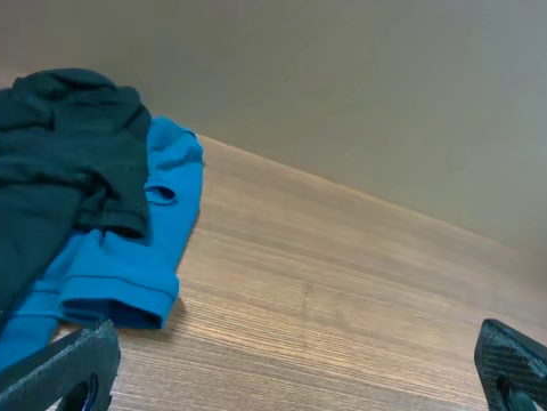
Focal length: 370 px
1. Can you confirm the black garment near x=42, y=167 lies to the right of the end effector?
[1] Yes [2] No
2
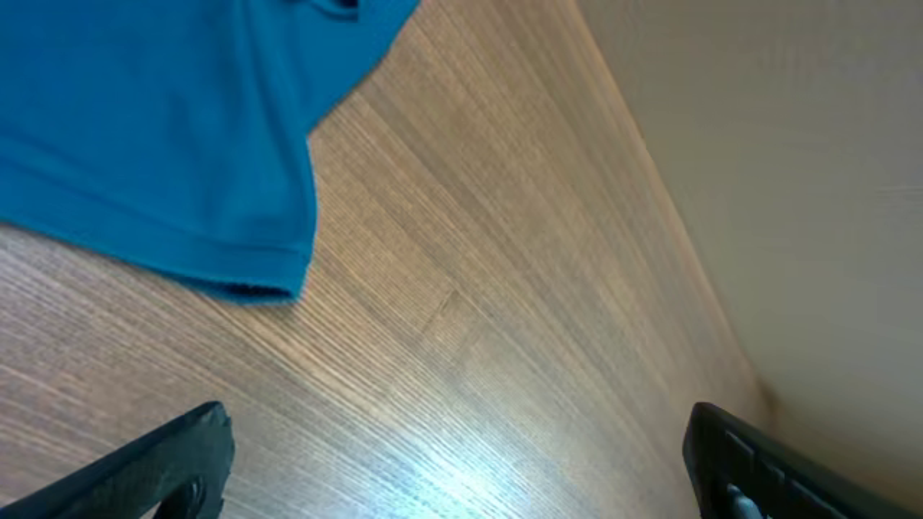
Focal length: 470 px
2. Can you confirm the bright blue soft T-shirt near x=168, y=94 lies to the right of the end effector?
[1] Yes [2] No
2
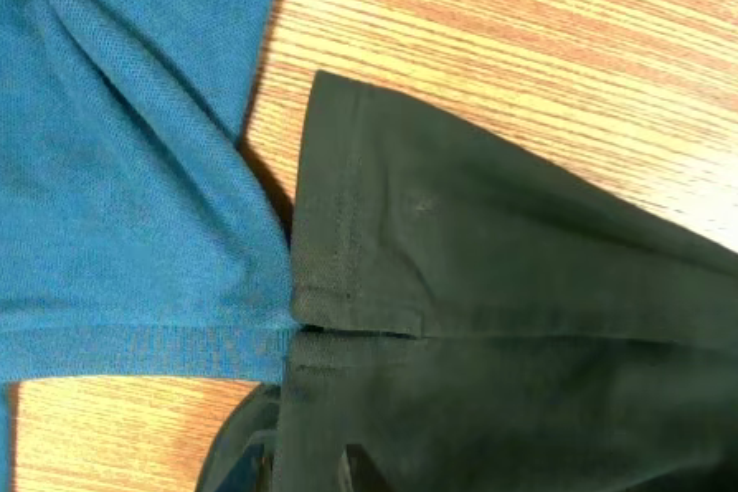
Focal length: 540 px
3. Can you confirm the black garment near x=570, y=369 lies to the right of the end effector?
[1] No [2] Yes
2
